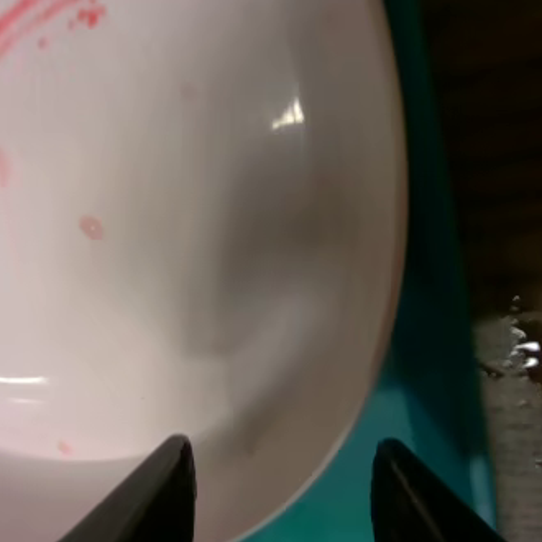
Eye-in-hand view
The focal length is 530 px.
Along where the gripper points, the separation between its tips and the white plate at (x=133, y=294) is 1 inch.
Relative to my fingers, the white plate at (x=133, y=294) is on my left.
In the left-right direction, the turquoise tray at (x=422, y=411) is displaced from the claw by 1 inch right.
